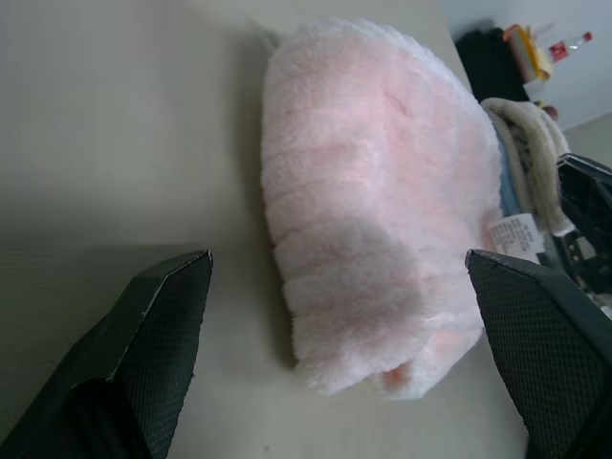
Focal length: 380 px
Q: How far does pixel (292, 415) lie from the point of view of this shot, in m?
A: roughly 0.105 m
Q: What depth does the camera see pixel (107, 250) at, in m?
A: roughly 0.083 m
Q: please estimate depth for pixel (397, 260)
(Unit: m)
A: roughly 0.105 m
Q: I need to know: is pixel (267, 327) nearer the camera than pixel (512, 269) is? Yes or no?
A: no
Q: depth of pixel (573, 368)
(Unit: m)
A: roughly 0.061 m
Q: Camera distance of pixel (33, 277), in m?
A: roughly 0.072 m
Q: Calculate the distance from pixel (33, 277) to pixel (292, 415). (Unit: m)
A: roughly 0.072 m
